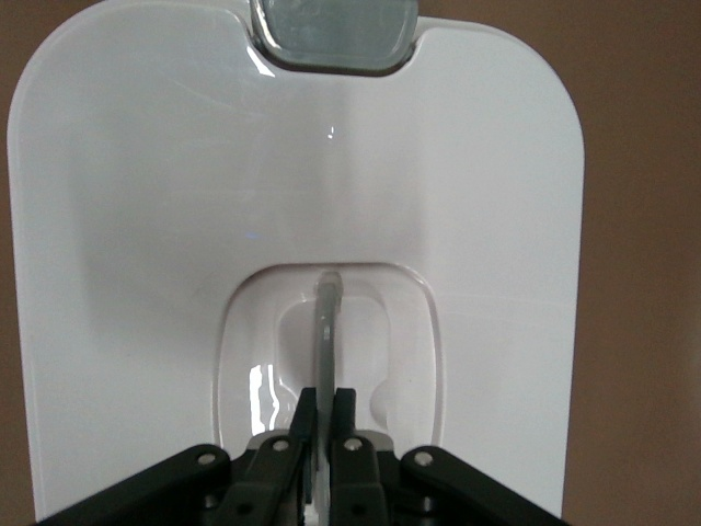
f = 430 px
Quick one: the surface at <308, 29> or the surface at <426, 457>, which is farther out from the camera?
The surface at <308, 29>.
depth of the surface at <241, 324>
170 millimetres.
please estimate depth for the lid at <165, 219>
158 millimetres.
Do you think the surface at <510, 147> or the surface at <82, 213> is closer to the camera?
The surface at <82, 213>.
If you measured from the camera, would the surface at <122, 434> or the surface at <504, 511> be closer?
The surface at <504, 511>.
